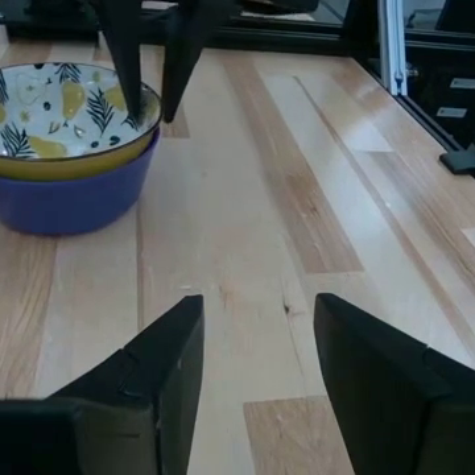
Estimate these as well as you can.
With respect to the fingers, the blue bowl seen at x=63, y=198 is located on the left.
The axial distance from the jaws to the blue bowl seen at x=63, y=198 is 11.6 cm.
